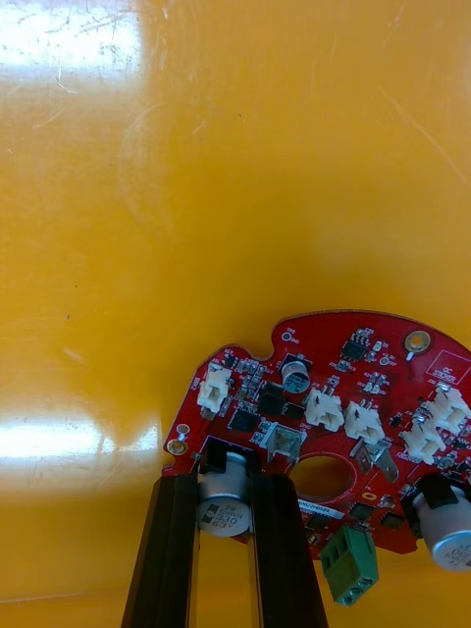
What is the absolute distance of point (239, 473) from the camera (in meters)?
0.097

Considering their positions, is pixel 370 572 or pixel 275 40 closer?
pixel 275 40

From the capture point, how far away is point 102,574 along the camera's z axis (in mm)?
125

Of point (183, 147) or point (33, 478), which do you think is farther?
point (33, 478)

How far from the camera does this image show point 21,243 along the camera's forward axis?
0.089 m

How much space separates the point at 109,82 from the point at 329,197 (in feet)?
0.181

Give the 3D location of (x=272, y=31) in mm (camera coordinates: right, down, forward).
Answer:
(10, -58, 81)

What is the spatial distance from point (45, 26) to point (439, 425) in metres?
0.127

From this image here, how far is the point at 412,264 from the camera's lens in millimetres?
101

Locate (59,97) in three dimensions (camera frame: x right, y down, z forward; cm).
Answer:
(-3.5, -4.4, 8.0)

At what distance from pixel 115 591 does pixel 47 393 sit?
0.077 m

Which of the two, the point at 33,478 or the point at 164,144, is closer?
the point at 164,144

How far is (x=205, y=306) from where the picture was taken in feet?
0.324

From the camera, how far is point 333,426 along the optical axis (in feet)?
0.302

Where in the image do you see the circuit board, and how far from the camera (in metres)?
(333,412), 0.092 metres

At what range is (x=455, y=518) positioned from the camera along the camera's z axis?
9.9cm

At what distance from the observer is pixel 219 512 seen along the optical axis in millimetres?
94

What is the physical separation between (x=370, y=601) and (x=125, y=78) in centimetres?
17.6
